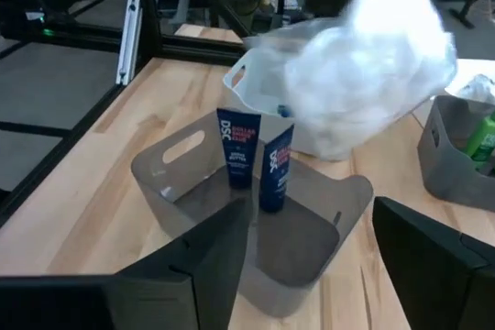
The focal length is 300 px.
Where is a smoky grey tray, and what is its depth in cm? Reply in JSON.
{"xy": [297, 236], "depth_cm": 32.1}
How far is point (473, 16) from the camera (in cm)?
404.5
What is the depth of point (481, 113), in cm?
42.7
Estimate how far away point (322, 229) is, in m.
0.331
